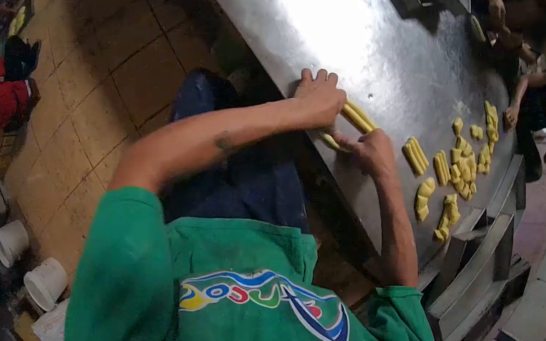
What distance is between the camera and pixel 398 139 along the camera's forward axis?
44.9 centimetres

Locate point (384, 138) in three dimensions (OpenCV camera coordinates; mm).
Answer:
(197, -56, 369)

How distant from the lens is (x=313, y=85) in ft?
1.14

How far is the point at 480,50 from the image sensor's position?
0.50 meters

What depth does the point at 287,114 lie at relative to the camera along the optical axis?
0.30 meters

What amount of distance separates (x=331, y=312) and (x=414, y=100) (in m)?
0.48

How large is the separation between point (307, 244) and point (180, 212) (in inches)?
10.13

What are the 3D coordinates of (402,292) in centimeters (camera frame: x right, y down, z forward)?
(19.5, 19.3, 27.3)

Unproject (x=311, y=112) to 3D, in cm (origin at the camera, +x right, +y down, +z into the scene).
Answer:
(5.5, -8.2, 31.3)

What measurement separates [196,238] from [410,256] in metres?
0.38

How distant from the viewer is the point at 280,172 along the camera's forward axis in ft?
1.45

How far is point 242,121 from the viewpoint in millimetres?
267

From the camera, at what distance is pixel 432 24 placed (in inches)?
17.08

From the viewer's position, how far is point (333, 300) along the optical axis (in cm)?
30.9

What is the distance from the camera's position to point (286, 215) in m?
0.43
